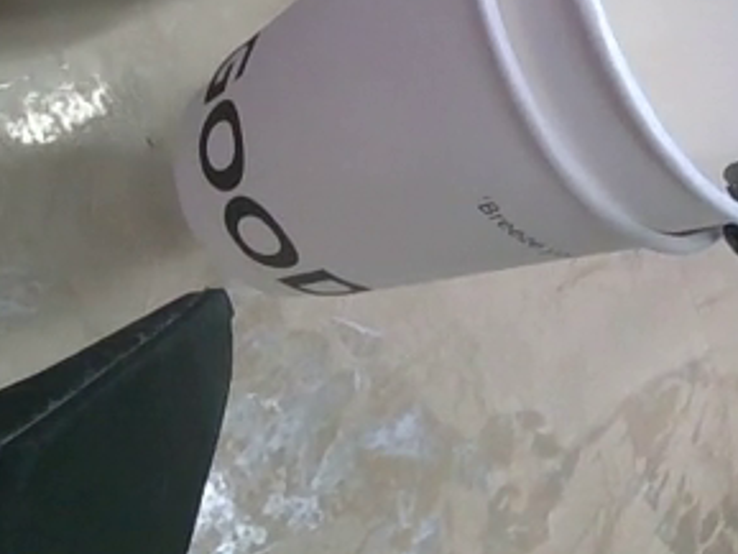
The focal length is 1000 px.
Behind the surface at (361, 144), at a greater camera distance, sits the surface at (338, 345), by 143 mm.
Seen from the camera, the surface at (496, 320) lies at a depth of 370 mm.
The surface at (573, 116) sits 148 mm from the camera.
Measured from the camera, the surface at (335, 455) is 321 mm away.
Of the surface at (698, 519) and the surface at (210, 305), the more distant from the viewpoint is the surface at (698, 519).
